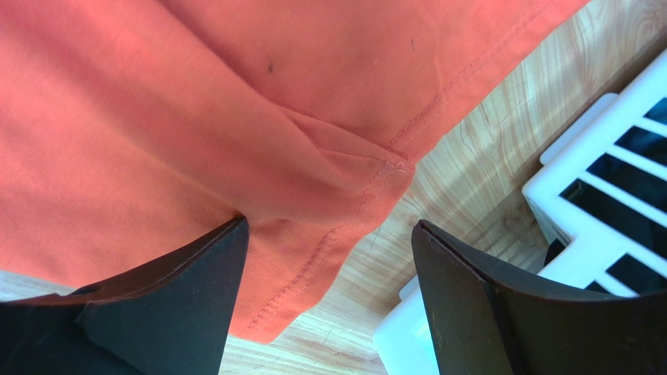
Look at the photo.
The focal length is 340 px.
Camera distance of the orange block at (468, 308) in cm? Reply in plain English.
The camera can't see the orange block from here.
Give a pixel on the orange t-shirt, and its distance along the optical axis in cm.
(235, 101), 11.7 cm
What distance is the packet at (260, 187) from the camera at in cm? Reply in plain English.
I can't spot any packet.
